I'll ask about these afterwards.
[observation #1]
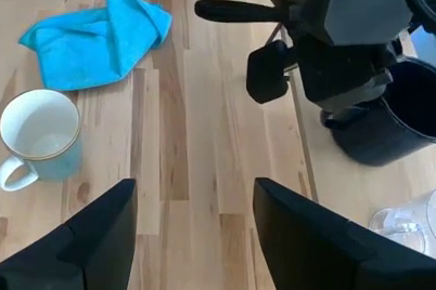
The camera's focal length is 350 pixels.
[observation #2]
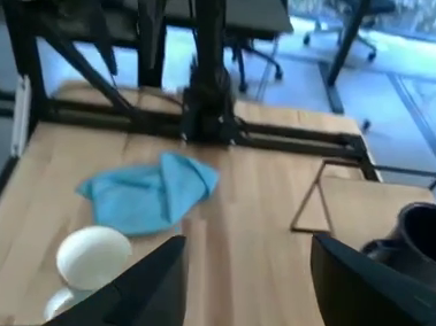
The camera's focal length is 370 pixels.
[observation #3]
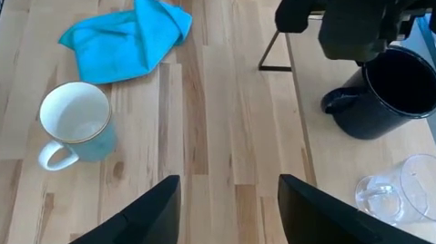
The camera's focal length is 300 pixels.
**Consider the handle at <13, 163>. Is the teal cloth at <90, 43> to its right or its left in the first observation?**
Right.

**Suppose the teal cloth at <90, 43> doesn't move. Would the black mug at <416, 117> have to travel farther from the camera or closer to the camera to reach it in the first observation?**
Farther.

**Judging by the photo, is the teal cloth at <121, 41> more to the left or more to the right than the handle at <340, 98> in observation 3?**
Left.

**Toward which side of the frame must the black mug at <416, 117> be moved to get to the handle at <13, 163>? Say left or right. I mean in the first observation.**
Left.

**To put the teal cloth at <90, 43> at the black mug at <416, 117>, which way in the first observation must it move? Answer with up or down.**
Down.

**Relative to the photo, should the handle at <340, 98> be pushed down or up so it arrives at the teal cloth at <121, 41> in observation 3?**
Up.

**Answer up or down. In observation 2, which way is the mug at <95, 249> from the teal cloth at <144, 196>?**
Down.

